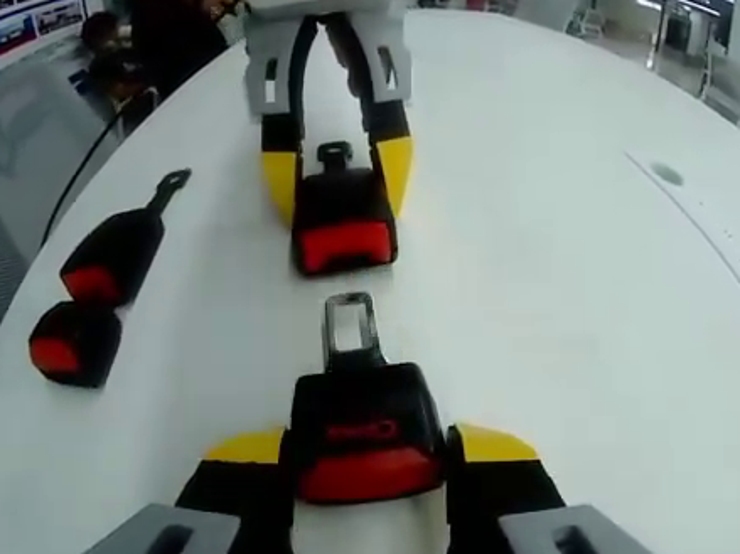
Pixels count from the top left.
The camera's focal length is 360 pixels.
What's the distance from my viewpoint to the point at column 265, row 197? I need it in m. Around 0.243 m.
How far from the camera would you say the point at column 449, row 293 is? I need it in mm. 173 mm, roughly.
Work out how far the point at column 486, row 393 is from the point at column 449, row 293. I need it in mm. That's roughly 55 mm.
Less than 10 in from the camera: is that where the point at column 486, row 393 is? yes
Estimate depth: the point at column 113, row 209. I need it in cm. It's 26.0 cm away.
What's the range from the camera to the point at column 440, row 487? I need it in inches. Looks like 3.9 in.
